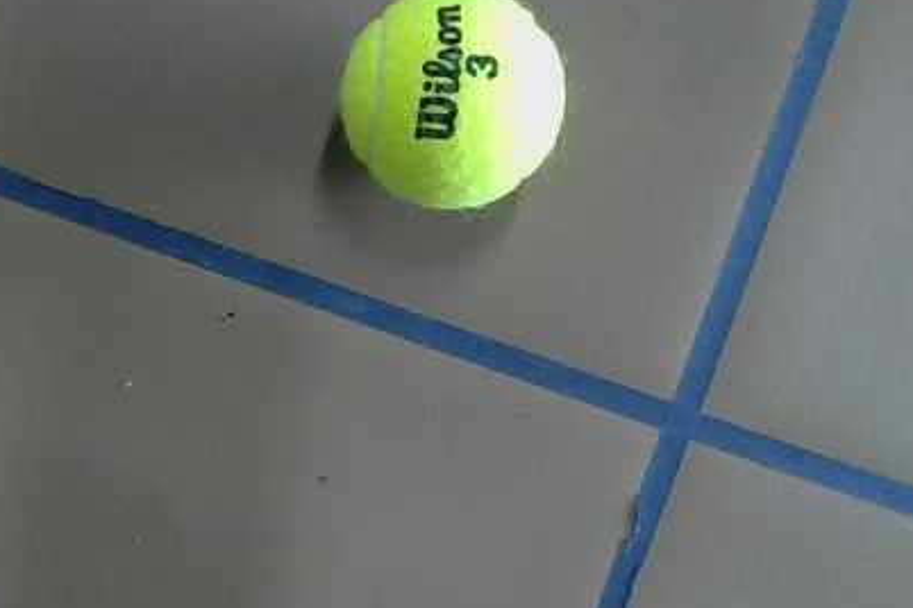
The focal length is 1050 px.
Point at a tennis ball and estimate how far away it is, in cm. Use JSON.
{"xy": [450, 78], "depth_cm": 29.5}
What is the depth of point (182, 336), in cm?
36.1
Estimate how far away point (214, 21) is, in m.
0.359
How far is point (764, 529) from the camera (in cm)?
36.1
